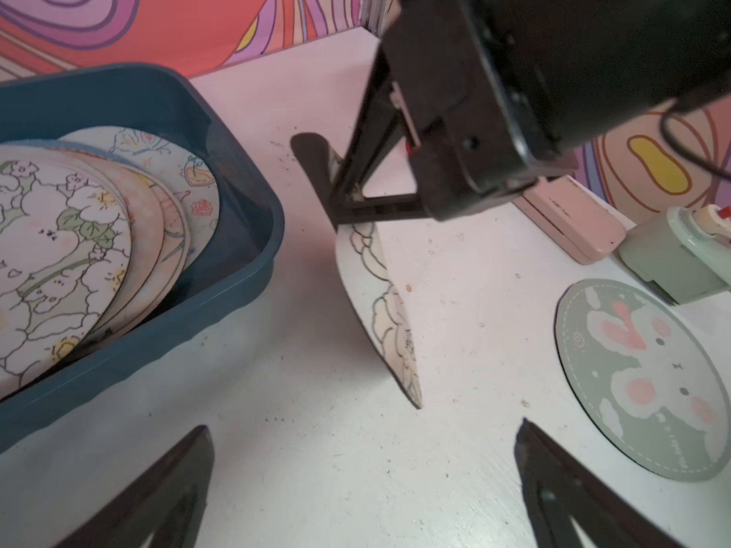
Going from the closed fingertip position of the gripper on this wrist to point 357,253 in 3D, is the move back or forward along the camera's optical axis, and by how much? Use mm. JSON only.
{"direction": "forward", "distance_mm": 52}

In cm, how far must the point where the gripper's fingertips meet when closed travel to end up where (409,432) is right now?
16.0

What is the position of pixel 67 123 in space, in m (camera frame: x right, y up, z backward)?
(-0.272, 0.129, -0.272)

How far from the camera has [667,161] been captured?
1.334 feet

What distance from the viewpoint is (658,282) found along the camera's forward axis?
1.144 ft

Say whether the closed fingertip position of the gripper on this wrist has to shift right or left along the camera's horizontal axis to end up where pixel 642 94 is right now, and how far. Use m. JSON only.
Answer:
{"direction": "right", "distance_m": 0.076}

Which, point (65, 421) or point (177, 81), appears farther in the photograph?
point (177, 81)

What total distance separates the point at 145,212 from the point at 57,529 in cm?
20.4

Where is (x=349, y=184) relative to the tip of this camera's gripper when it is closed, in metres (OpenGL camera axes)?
(-0.007, 0.092, -0.060)

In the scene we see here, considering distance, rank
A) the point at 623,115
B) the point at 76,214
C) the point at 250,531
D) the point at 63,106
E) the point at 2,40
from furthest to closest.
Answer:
the point at 2,40
the point at 63,106
the point at 76,214
the point at 250,531
the point at 623,115

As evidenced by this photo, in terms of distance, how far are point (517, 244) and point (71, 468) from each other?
0.419 metres

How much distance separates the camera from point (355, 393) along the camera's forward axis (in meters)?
0.244

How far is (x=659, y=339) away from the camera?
1.060ft

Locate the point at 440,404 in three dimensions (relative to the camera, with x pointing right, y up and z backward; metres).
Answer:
(0.060, -0.099, -0.252)

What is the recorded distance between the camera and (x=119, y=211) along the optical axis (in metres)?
0.240

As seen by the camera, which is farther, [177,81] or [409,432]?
[177,81]

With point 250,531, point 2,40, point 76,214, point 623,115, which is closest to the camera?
point 623,115

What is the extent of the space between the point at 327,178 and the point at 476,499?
0.763 ft

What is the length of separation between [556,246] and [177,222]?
0.401 metres

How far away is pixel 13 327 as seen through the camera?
191 millimetres

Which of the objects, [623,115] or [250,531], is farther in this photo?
[250,531]

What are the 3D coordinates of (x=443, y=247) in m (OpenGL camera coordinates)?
(0.084, 0.027, -0.330)

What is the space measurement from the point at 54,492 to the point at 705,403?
1.713 ft

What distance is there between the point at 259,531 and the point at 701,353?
0.443 meters

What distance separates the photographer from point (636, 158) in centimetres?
42.7

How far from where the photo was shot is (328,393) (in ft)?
0.788

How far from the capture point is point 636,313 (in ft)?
1.094
